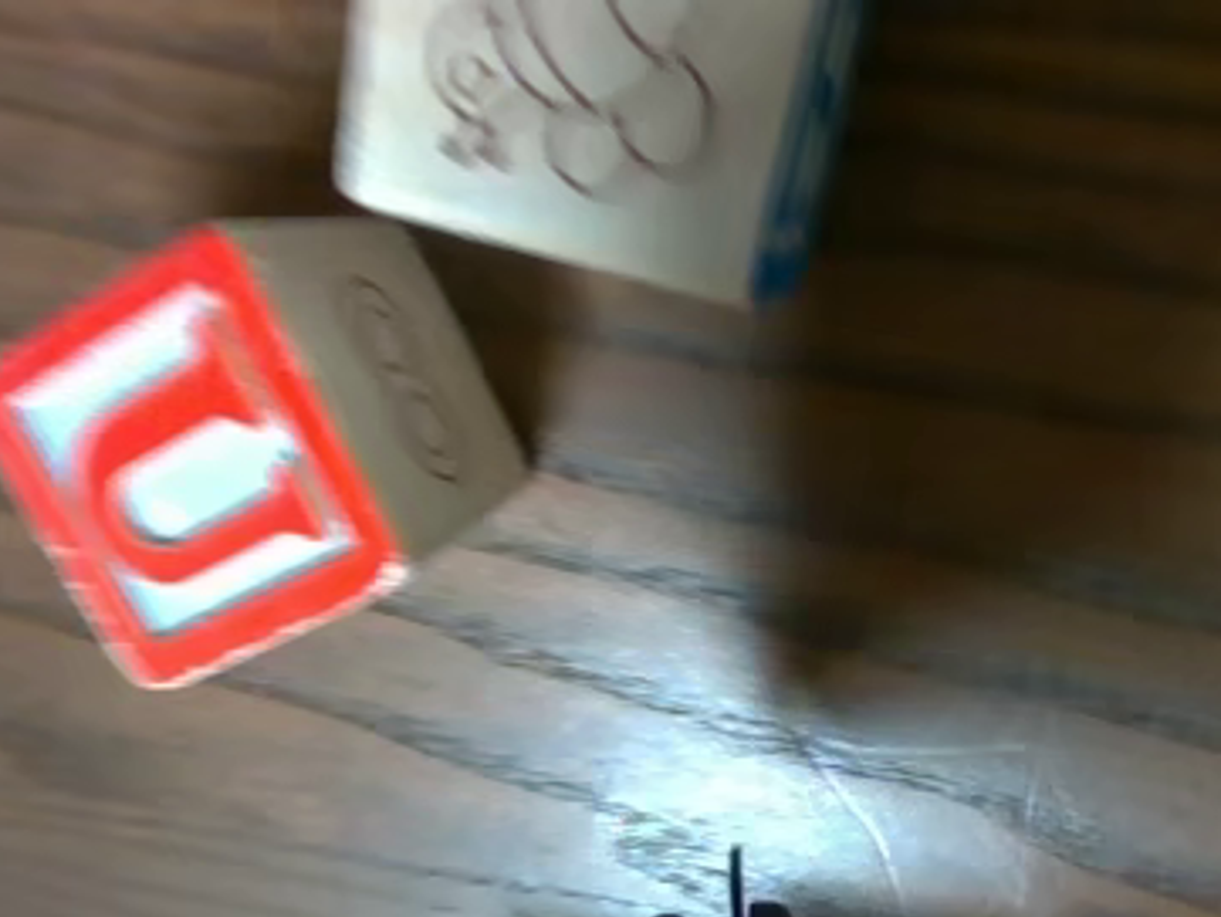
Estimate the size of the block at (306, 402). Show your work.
True span ≈ 4.1 cm
Opposite edges: (52, 555), (452, 315)
Span in pixels = √((452 - 52)² + (555 - 315)²) = 466 px
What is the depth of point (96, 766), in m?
0.139
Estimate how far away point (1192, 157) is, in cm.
9.2
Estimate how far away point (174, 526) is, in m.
0.089
